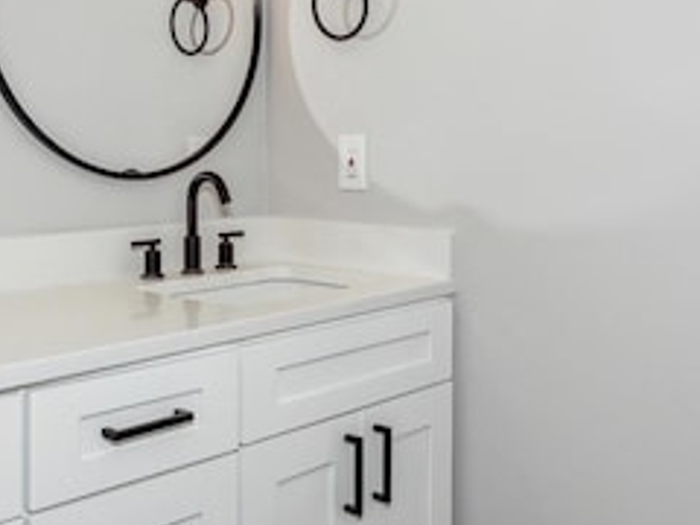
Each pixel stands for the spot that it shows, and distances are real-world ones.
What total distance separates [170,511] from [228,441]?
0.15 meters

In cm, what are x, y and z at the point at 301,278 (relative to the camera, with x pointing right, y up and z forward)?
(-11, -3, 214)

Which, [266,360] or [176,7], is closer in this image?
[266,360]

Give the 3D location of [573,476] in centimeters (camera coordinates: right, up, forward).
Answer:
(42, -40, 195)

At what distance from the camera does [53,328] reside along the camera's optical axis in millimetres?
1507

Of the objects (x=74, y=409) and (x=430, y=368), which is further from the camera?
(x=430, y=368)

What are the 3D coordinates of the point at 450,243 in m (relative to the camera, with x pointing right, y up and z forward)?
(0.21, 0.05, 2.06)

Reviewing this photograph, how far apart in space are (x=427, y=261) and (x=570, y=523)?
1.90 ft

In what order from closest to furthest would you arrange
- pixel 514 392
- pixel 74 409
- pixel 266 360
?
pixel 74 409 → pixel 266 360 → pixel 514 392

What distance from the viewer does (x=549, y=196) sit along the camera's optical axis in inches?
75.2

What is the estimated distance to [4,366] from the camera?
4.12 ft

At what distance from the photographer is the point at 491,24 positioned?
1948 mm

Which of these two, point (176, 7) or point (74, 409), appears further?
point (176, 7)

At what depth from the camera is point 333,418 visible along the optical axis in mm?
1773

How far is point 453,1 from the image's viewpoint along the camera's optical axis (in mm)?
1996

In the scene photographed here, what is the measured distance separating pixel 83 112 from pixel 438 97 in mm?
757

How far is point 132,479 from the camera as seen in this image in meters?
1.43

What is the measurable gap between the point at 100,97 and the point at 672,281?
120 cm

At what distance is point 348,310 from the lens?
5.80 feet

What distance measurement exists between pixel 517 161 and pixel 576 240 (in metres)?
0.19

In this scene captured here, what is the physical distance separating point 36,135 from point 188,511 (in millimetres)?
825

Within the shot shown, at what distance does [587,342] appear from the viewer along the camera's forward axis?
1899mm

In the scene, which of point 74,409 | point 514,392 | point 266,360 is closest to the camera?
point 74,409
